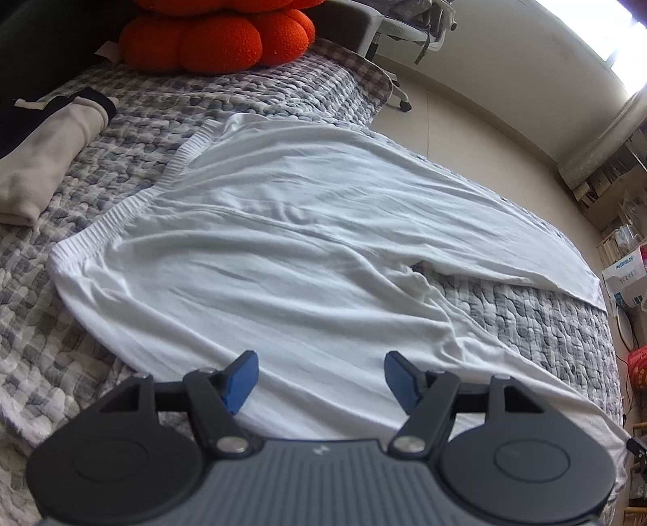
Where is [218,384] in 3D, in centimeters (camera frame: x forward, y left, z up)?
(9.7, 3.5, -3.4)

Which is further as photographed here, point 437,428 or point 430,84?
point 430,84

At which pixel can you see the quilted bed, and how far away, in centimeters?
[101, 170], 23.8 centimeters

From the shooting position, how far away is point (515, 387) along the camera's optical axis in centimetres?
7.2

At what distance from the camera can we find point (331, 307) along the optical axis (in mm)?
202

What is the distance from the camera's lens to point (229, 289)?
19.0 centimetres

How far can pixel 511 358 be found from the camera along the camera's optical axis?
22.4cm

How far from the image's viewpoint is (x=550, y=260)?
322 millimetres

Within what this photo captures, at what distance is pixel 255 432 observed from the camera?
153 mm

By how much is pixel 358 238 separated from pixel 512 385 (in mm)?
180

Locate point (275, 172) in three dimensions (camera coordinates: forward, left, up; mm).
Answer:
(251, 39, 99)

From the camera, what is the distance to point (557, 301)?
0.29 m

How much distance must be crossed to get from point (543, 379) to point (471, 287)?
0.393 ft

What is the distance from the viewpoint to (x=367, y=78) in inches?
21.82

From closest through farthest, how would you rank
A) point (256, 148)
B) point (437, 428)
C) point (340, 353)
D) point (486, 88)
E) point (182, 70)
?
1. point (437, 428)
2. point (340, 353)
3. point (256, 148)
4. point (182, 70)
5. point (486, 88)

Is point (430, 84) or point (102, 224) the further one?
point (430, 84)

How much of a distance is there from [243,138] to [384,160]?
152 mm

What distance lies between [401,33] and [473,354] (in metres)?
1.32
